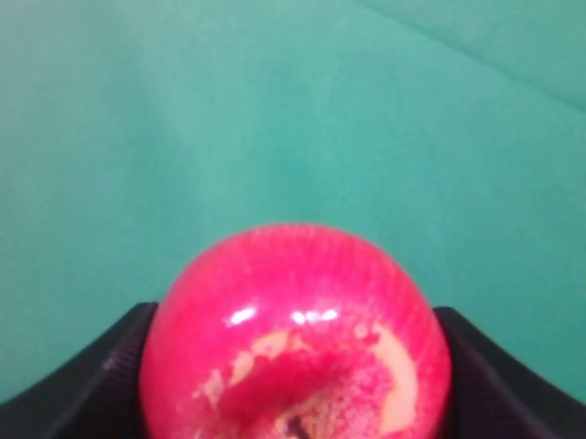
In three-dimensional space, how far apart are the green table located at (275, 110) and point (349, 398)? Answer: 12.4 cm
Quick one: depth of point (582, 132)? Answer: 20.6 cm
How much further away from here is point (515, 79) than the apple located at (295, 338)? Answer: 11.5 cm
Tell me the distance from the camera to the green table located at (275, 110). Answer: 19.1 cm
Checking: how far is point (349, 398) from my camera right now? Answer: 9.0 cm
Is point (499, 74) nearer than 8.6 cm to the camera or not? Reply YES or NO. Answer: NO
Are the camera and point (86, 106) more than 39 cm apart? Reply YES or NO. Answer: NO
